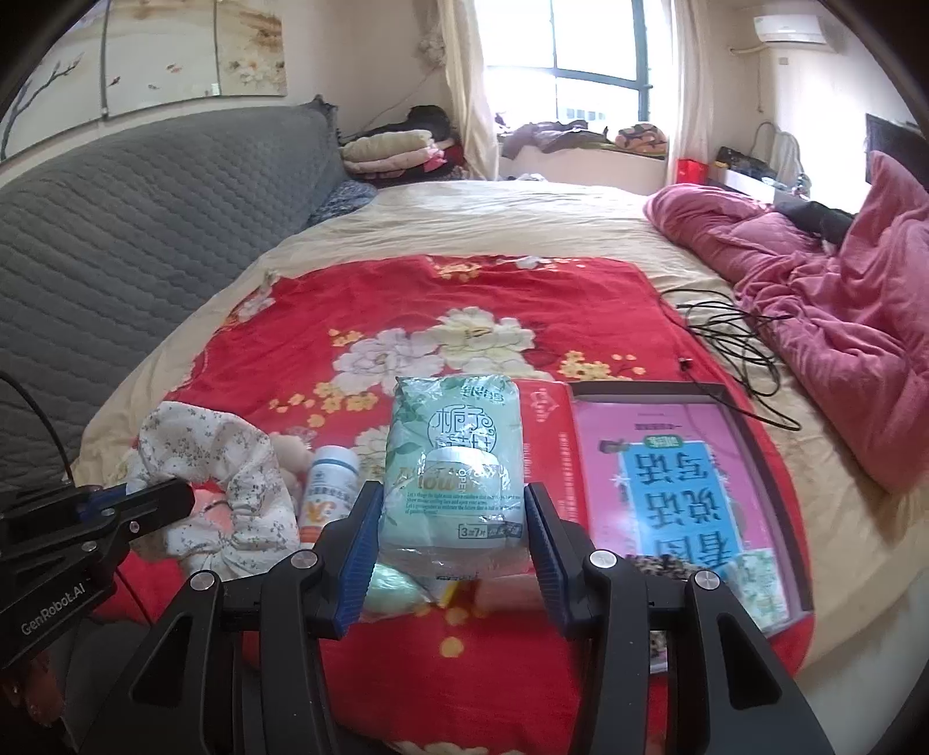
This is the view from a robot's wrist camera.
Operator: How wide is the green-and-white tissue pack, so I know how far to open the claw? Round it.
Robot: 5 centimeters.
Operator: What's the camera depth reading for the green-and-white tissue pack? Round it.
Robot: 11 centimeters.
